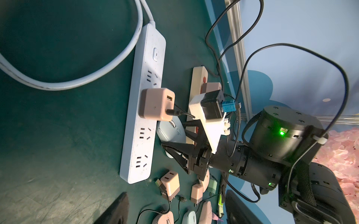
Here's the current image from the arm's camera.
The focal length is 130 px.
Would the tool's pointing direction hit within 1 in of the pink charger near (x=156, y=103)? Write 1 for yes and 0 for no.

0

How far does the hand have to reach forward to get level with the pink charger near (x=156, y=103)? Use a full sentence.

The approach depth from the fingertips to the pink charger near (x=156, y=103) is about 99 mm.

